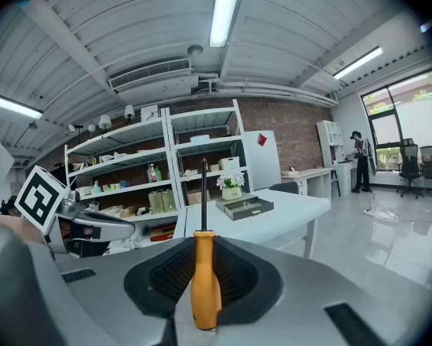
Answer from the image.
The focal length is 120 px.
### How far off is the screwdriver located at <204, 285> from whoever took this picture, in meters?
It's about 0.088 meters away.

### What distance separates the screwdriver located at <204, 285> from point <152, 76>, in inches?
86.0 inches or so.

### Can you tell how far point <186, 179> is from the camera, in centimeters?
Around 141.9 centimeters.

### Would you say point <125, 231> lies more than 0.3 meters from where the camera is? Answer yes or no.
No.

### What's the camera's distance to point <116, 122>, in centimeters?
181.6 centimeters.

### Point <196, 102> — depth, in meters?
Somewhere near 2.110 meters.

